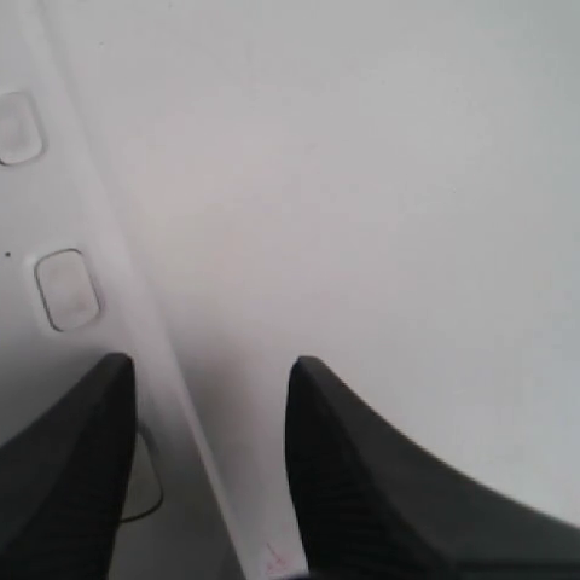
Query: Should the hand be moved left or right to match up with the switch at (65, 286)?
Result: left
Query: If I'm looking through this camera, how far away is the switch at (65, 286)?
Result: approximately 135 mm
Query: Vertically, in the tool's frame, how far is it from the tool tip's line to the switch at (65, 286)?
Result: 21 mm up
